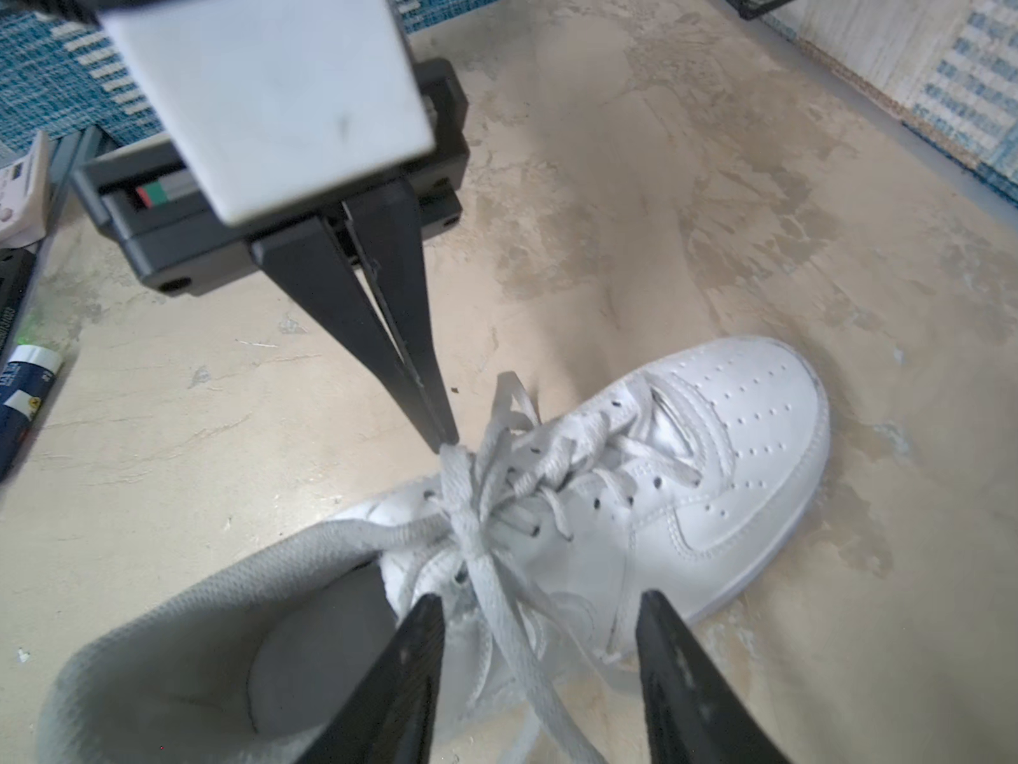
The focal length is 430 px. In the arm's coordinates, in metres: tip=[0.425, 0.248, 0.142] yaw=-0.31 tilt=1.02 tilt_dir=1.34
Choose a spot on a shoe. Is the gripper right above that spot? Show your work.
Shoe: pixel (655, 491)
Going straight down, the gripper lands at: (556, 633)
Offset right in the image ≈ 0.037 m
Offset up in the image ≈ 0.041 m
Image right, in the arm's axes = (cos(yaw), sin(yaw)) = (cos(-0.31), sin(-0.31)) = (0.952, -0.305)
Image up, in the arm's axes = (-sin(yaw), cos(yaw)) = (0.305, 0.952)
Move = offset right × image right + offset up × image up = 0.037 × (0.952, -0.305) + 0.041 × (0.305, 0.952) = (0.048, 0.028) m
Goal = tip + move = (0.425, 0.248) + (0.048, 0.028) = (0.473, 0.276) m
Distance to move = √(0.048² + 0.028²) = 0.056 m
Lined up (within 0.02 m)? 0.056 ≥ 0.02, so no
